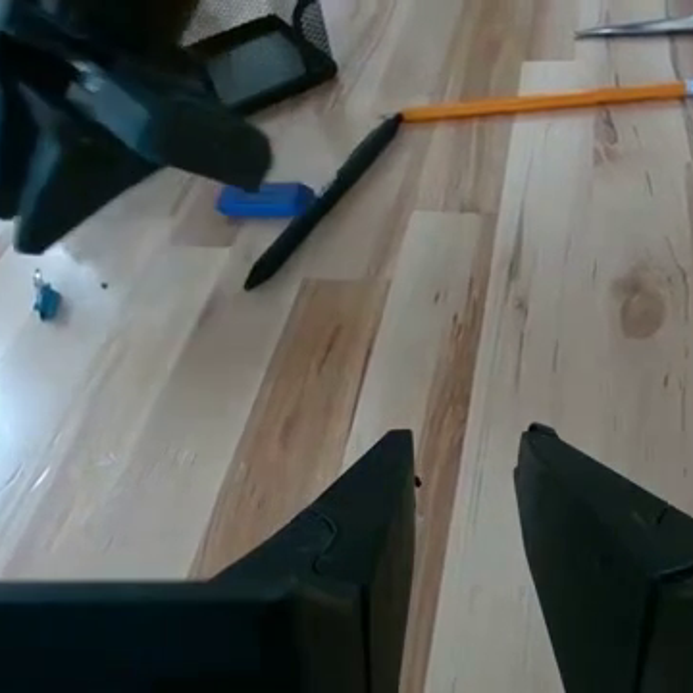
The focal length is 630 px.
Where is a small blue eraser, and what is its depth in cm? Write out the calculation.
Position in the image: (280, 201)
Edges: (218, 200), (312, 200)
Size in the image = 312 - 218 = 94 px
Physical size ≈ 5.1 cm
Distance = focal length × physical size / size in the image = 630 × 5.1 / 94 = 34.2 cm
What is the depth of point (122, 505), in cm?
23.1
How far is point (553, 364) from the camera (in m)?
0.244
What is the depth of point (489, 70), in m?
0.381
